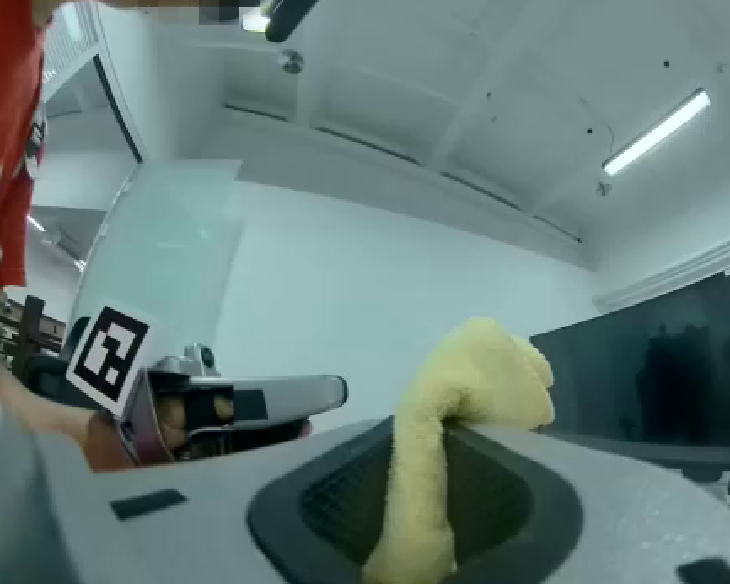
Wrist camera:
How far does the camera sit from the point at column 528, row 118? Spell it out. six feet
From this vantage point, how far off is the point at column 638, row 164? Spell it out. six feet
At what distance from the camera does the point at column 616, row 270 appear? Spell it out. eight feet
How much is the distance from the point at column 526, row 281 to the point at column 393, row 93? Spell it out. eight feet
Tell me the distance from the camera to the point at column 373, row 125. Spell it out. nine feet
Compared with the point at column 526, row 281, is the point at column 309, row 313 closer to the camera? yes
What is the depth value of the point at column 393, row 93? Spell it out. seven feet
